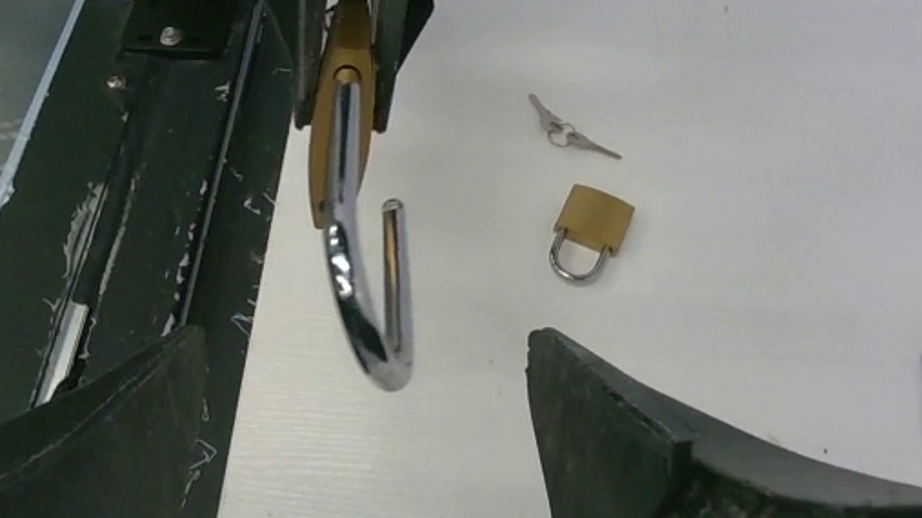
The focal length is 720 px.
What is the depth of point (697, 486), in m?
0.073
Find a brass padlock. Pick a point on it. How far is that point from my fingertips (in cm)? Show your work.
Where the fingertips would meet: at (365, 348), depth ≈ 14.9 cm
Brass padlock: at (593, 219), depth ≈ 39.7 cm
Ahead = object depth - fingertip depth = 39.7 - 14.9 = 24.8 cm
Right of the fingertips ≈ 12.6 cm
Down from the fingertips ≈ -4.1 cm
Straight-line distance = √(ahead² + right² + down²) = √(24.8² + 12.6² + (-4.1)²) = 28.1 cm
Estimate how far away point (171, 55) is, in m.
0.479
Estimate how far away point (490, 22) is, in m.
0.493
